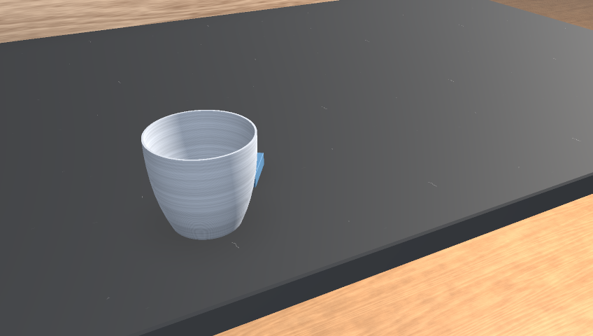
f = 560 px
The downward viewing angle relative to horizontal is 30 deg.
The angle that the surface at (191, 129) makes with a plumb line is 3 deg.
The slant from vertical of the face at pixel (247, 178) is 6 deg.
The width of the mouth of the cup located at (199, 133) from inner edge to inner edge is 9.2 centimetres.
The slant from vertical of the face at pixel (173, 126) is 1 deg.
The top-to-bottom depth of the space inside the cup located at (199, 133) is 8.4 centimetres.
